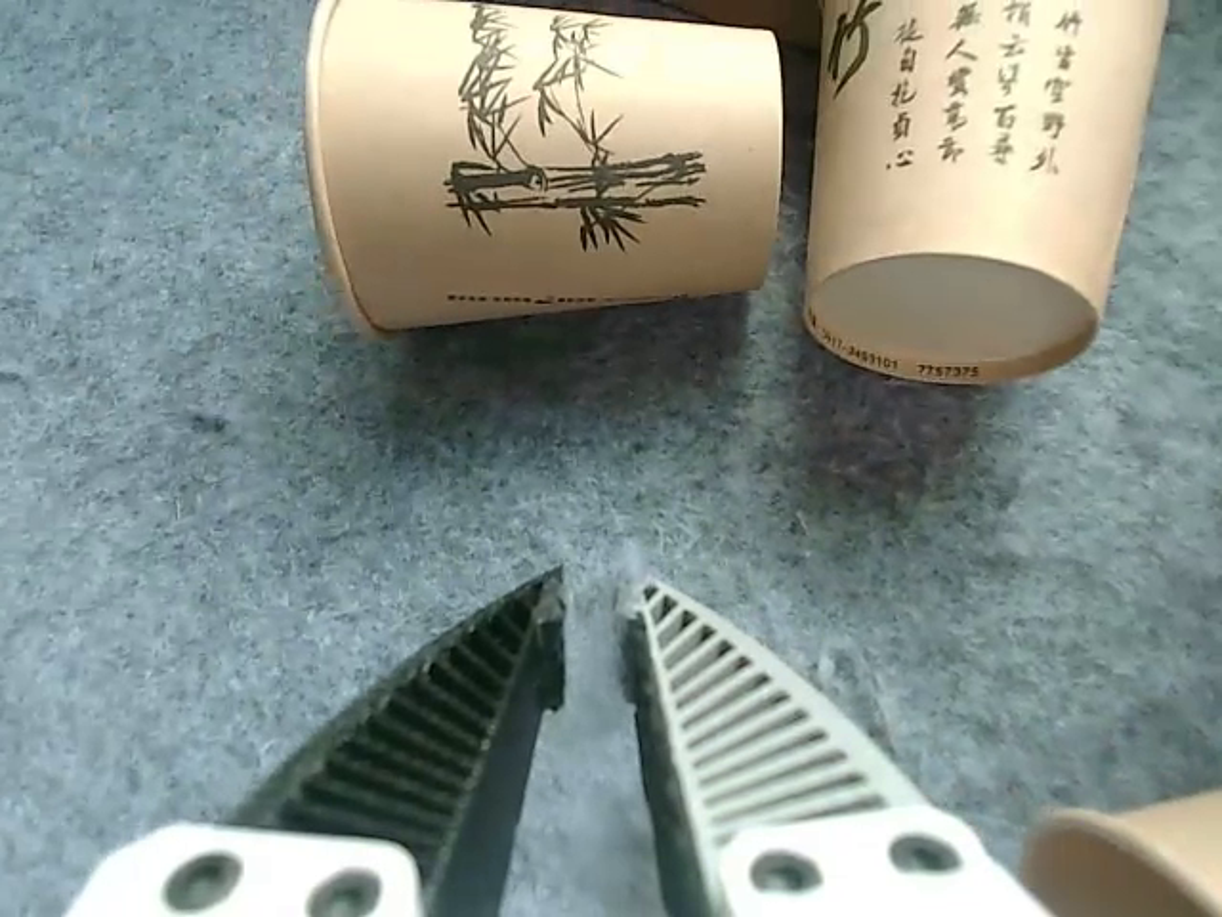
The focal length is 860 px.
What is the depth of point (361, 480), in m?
0.202
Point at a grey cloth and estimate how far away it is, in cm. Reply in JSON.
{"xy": [256, 497], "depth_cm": 20.5}
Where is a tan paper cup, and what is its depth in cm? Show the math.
Position in the image: (516, 161)
Edges: (310, 165), (779, 165)
Apparent size = 779 - 310 = 469 px
Actual size ~ 8.7 cm
Distance = focal length * actual size / apparent size = 860 * 8.7 / 469 = 16.0 cm
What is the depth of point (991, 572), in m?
0.173
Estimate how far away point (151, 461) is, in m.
0.213
